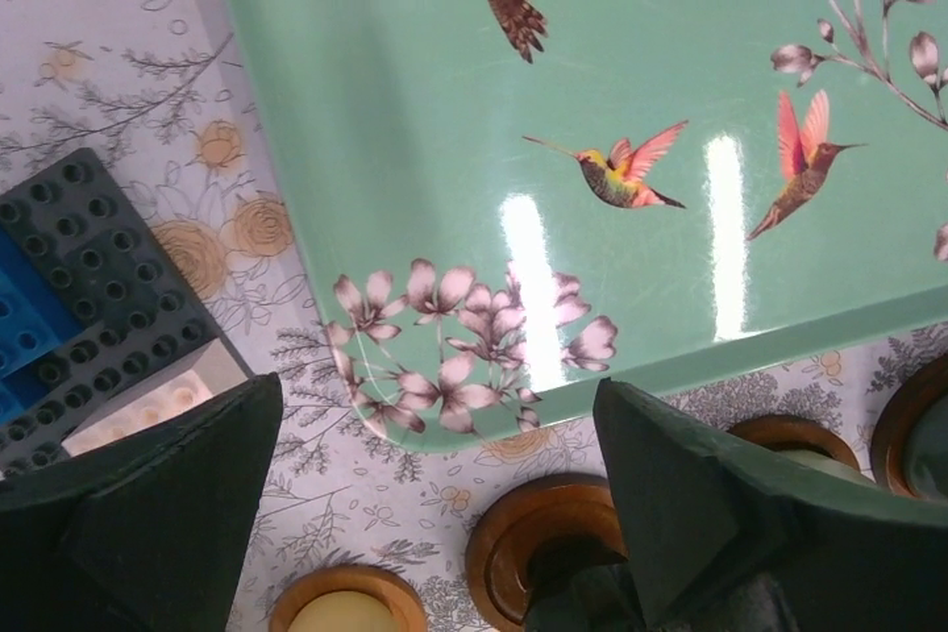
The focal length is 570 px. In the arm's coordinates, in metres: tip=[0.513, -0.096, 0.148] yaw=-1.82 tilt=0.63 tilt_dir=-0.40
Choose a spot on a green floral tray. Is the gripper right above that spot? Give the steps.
Green floral tray: at (735, 244)
Going straight down, the gripper lands at: (411, 296)
Gap right in the image ≈ 0.160 m
Gap up in the image ≈ 0.023 m
Image right, in the arm's axes = (cos(yaw), sin(yaw)) = (cos(-1.82), sin(-1.82)) = (-0.247, -0.969)
Image up, in the arm's axes = (-sin(yaw), cos(yaw)) = (0.969, -0.247)
Move = gap right × image right + gap up × image up = 0.160 × (-0.247, -0.969) + 0.023 × (0.969, -0.247) = (-0.017, -0.161) m
Target = tip + move = (0.513, -0.096) + (-0.017, -0.161) = (0.496, -0.257) m
Length of the move = √((-0.017)² + (-0.161)²) = 0.162 m
Lined up (within 0.02 m)? 0.162 ≥ 0.02, so no
